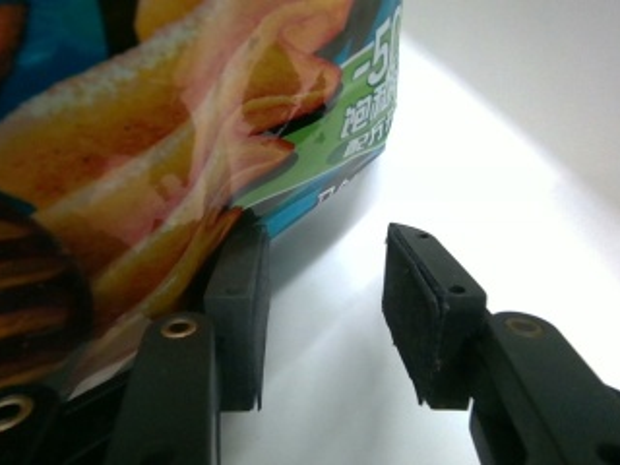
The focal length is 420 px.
Q1. How far away does the spot at pixel (190,372) sit from the point where this was shot in cm?
A1. ~6.0 centimeters

Q2. Could you check if the spot at pixel (454,169) is closer to the camera than 40 centimeters? (yes/no)
A2. yes

Q3. What's the straight distance from the spot at pixel (454,169) over to the spot at pixel (328,310) in cm?
A3. ~7.6 centimeters

